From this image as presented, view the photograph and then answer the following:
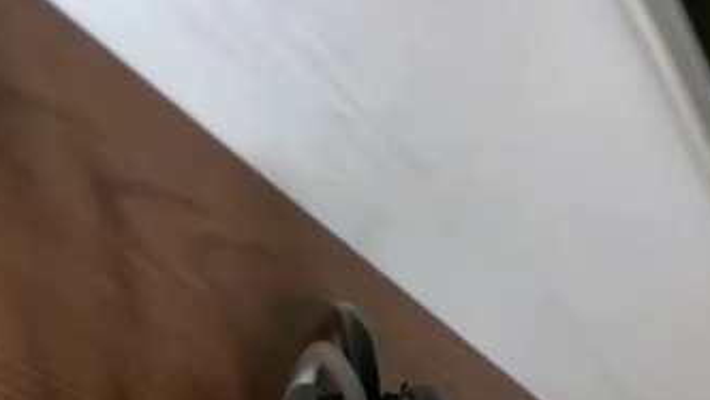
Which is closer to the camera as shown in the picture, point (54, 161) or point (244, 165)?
point (54, 161)

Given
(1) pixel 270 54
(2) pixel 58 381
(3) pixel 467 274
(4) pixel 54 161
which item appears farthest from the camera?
(3) pixel 467 274

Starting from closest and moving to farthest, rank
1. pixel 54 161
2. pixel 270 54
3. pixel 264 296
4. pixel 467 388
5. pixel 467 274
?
pixel 54 161 < pixel 270 54 < pixel 264 296 < pixel 467 274 < pixel 467 388

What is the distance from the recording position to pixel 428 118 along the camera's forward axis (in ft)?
1.824

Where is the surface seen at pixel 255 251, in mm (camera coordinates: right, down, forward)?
(-89, 46, 632)

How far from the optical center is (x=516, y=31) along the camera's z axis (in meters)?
0.468

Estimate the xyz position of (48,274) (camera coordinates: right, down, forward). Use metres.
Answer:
(-0.205, 0.050, 0.470)

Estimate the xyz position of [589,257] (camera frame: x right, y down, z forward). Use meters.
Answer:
(0.234, 0.057, 0.690)

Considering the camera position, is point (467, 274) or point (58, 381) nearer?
point (58, 381)

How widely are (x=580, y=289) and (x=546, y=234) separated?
0.378ft

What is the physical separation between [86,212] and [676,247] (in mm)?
520

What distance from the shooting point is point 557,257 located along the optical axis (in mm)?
700

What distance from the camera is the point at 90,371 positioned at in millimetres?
479

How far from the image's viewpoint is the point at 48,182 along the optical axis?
48.4cm

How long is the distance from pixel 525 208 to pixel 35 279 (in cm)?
41.1

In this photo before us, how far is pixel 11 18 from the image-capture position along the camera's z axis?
0.488 meters

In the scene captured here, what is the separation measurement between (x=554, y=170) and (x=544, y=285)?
8.24 inches

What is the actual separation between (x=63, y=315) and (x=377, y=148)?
0.278 metres

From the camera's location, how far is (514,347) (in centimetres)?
90.1

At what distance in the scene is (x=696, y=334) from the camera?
79.3 centimetres

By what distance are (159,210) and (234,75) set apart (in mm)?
122

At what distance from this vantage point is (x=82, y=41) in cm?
53.2
